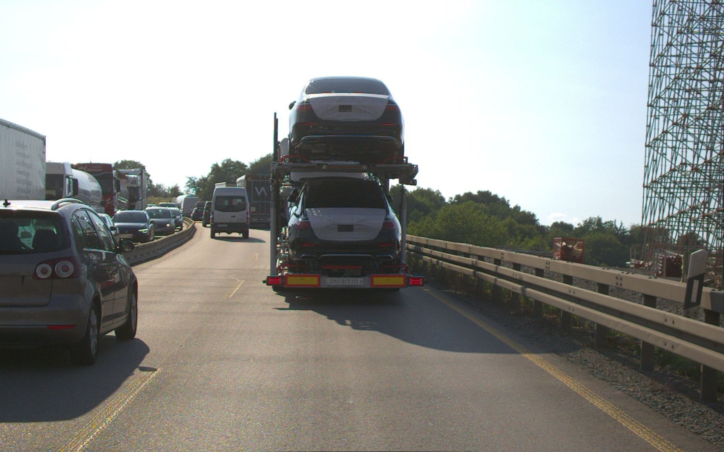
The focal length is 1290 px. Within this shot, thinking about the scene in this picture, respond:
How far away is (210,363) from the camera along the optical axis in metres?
12.6

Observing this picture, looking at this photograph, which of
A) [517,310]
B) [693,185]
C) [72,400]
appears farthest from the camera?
[693,185]

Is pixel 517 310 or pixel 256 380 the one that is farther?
pixel 517 310

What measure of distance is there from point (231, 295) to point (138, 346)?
8963 mm

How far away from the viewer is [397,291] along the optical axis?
66.8 ft

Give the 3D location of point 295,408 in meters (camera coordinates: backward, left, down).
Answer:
(-9.85, 0.49, 1.42)

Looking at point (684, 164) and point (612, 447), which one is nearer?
point (612, 447)

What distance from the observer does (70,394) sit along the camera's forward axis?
10.4m

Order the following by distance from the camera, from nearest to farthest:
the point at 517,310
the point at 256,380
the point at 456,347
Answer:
1. the point at 256,380
2. the point at 456,347
3. the point at 517,310

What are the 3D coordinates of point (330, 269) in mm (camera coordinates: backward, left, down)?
(-21756, 486, 812)

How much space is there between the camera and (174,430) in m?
8.80

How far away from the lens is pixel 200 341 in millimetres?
14720

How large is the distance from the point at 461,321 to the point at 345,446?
965 cm

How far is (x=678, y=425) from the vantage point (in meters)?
9.21

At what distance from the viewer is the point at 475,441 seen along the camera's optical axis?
28.2 feet

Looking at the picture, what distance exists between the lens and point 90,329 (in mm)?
11666

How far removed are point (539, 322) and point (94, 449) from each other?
9999 millimetres

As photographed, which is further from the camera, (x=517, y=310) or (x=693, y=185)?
(x=693, y=185)

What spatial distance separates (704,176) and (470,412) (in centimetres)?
4317

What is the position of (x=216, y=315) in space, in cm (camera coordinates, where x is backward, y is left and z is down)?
(-1838, 203, 133)

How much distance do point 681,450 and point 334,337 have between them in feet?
24.9

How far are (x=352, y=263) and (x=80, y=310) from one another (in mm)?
11348

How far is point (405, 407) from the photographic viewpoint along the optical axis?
994cm
